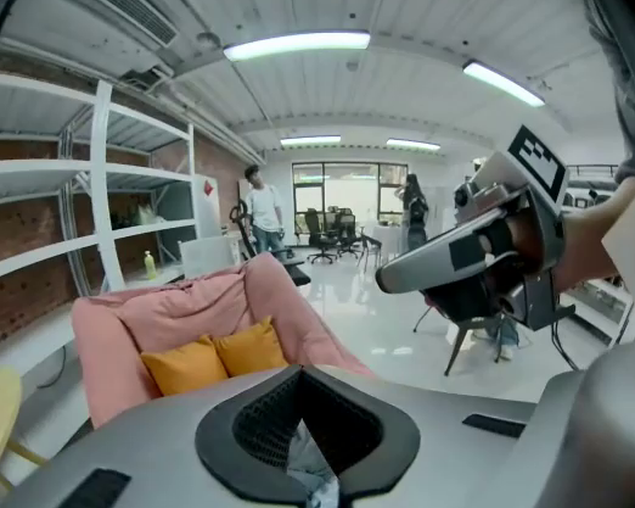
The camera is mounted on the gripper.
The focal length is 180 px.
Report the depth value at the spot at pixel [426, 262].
It's about 12.7 centimeters away.
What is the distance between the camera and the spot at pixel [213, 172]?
That's 300.5 centimeters.
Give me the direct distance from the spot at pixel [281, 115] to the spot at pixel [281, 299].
Around 384.8 centimeters.
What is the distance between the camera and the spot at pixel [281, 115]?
Its depth is about 311.4 centimeters.
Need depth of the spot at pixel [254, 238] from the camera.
About 238.0 centimeters.
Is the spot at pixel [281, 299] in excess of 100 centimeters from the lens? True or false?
false
